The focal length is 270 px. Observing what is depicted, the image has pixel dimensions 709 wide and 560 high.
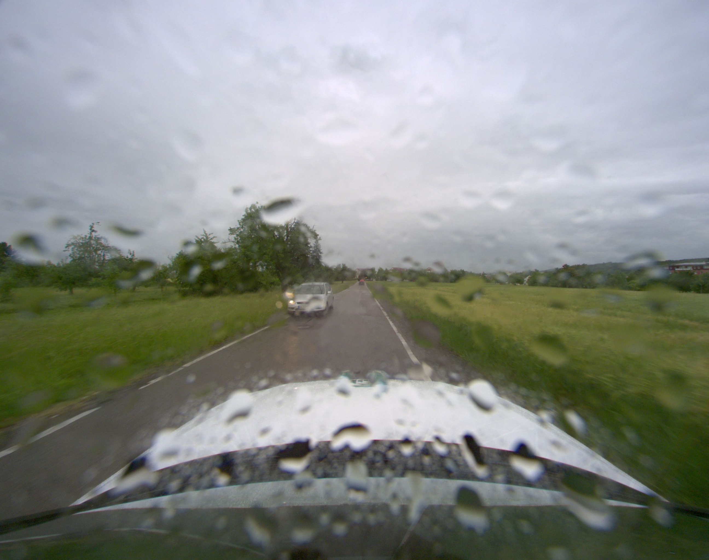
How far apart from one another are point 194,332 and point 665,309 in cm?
1663

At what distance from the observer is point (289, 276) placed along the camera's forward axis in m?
27.6

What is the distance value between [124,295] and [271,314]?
26.4 m

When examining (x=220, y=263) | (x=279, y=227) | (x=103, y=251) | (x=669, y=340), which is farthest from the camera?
(x=220, y=263)

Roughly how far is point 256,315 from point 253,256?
1513 centimetres

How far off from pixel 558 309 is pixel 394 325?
646cm

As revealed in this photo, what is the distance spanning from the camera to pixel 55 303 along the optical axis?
19704mm

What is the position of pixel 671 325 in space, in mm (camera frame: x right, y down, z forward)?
(8941, 1337, 7605)

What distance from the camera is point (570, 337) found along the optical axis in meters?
4.26

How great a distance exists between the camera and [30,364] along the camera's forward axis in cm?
471

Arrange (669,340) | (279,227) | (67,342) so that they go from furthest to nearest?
(279,227) → (67,342) → (669,340)

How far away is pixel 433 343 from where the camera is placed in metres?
6.51

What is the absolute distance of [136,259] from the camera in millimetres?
27057

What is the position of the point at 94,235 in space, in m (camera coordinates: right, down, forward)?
(-26.96, -4.32, 26.97)

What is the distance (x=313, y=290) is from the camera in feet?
46.6

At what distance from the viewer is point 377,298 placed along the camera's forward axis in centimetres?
2346

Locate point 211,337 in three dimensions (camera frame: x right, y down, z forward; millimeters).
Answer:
(-3840, 1512, 6889)

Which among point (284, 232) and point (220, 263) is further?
point (220, 263)

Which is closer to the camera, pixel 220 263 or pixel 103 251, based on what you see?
pixel 103 251

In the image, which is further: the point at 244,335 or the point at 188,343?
the point at 244,335

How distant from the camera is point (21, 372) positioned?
4.33 meters

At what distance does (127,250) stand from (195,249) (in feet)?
32.4

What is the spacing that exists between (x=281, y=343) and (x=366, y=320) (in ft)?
13.3
